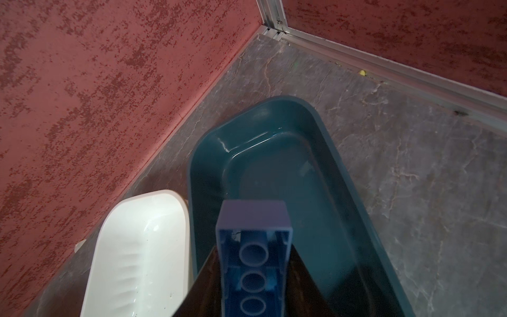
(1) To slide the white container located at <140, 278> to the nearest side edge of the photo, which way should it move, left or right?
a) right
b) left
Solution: b
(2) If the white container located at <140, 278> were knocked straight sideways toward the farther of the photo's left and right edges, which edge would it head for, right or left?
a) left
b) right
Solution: b
